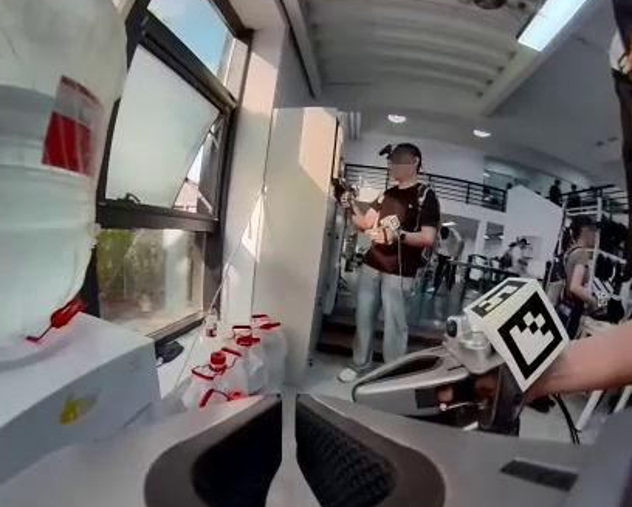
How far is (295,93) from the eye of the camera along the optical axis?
1872 millimetres

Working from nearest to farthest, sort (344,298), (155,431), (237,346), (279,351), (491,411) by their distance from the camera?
1. (155,431)
2. (491,411)
3. (237,346)
4. (279,351)
5. (344,298)

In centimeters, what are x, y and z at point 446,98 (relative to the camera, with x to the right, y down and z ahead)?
(149.3, -176.3, 229.9)

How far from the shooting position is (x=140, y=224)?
0.871m

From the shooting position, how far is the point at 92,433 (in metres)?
0.155

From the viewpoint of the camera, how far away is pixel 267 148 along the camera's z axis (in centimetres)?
145.0

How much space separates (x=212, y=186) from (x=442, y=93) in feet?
8.731

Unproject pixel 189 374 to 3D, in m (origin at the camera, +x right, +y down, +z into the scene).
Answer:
(-0.497, 0.477, 0.772)

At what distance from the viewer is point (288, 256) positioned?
4.760 ft

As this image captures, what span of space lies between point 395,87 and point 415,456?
3.188 m

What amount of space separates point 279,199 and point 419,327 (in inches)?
80.39

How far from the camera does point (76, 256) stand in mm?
205

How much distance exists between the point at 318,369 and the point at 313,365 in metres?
0.070

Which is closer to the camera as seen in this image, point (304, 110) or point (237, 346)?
point (237, 346)

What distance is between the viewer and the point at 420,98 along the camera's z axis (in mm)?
2359

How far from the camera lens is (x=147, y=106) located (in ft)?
2.870

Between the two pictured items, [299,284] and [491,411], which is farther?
[299,284]

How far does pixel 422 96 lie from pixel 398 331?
2.514m

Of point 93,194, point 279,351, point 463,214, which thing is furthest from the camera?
point 463,214

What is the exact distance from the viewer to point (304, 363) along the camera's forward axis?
1465 millimetres

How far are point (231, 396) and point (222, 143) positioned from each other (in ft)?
4.866

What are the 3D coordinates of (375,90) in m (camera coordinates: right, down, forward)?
(0.709, -1.870, 2.444)

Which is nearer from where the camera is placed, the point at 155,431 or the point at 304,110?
the point at 155,431
